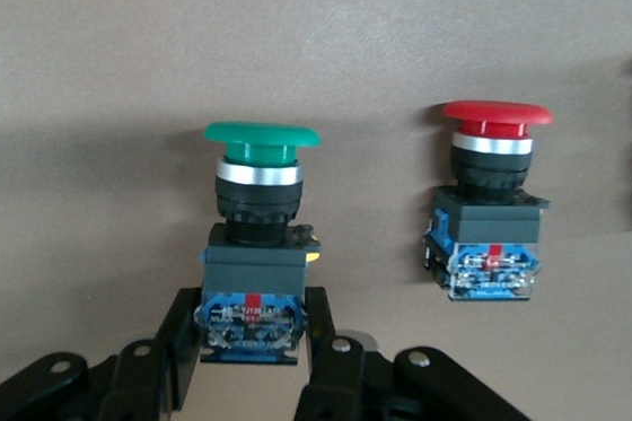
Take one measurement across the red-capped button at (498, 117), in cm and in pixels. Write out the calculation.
True size ≈ 1.3 cm
Endpoints: (498, 102), (498, 138)
Size in pixels = 138 − 102 = 36 px
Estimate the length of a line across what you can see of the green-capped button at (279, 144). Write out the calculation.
True size ≈ 2.9 cm
Endpoints: (226, 144), (318, 144)
Size in pixels = 318 − 226 = 92 px
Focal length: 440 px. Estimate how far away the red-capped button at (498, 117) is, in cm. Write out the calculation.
Distance from the camera = focal length × true size / size in pixels = 440 × 1.3 / 36 = 15.9 cm
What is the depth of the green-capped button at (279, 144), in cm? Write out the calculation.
Distance from the camera = focal length × true size / size in pixels = 440 × 2.9 / 92 = 13.9 cm
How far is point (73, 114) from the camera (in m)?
0.18
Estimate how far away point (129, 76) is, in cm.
17.6
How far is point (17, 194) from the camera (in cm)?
18.1
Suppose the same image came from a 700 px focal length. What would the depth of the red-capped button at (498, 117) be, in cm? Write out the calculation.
Distance from the camera = focal length × true size / size in pixels = 700 × 1.3 / 36 = 25.3 cm
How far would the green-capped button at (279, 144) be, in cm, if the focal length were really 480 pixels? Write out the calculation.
Distance from the camera = focal length × true size / size in pixels = 480 × 2.9 / 92 = 15.1 cm
